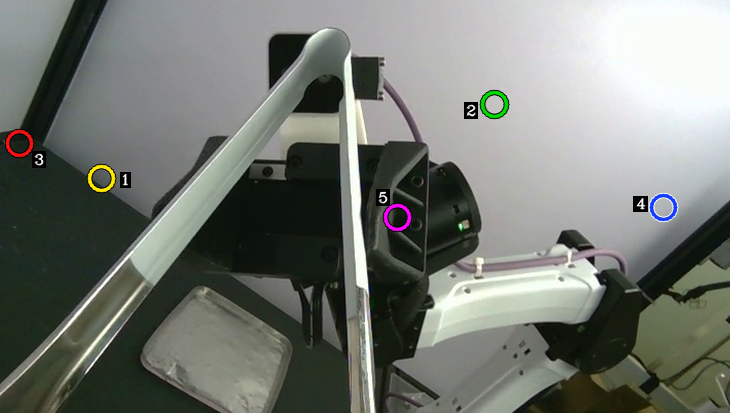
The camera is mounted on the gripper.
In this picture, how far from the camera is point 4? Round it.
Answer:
The distance from the camera to point 4 comes out to 29 inches.
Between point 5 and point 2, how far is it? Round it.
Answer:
Point 2 and point 5 are 22 inches apart.
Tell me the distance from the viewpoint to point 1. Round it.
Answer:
The distance from the camera to point 1 is 32 inches.
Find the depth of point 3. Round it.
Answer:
The z-distance from the camera to point 3 is 29 inches.
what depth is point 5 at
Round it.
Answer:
From the viewpoint of this photo, point 5 is 8 inches away.
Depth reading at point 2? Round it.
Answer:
Point 2 sits 28 inches from the camera.
